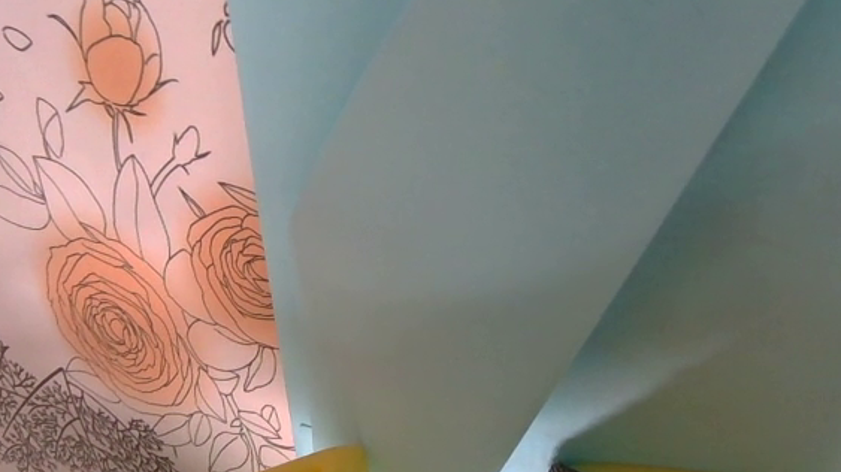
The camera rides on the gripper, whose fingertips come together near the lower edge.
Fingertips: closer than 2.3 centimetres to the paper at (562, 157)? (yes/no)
No.
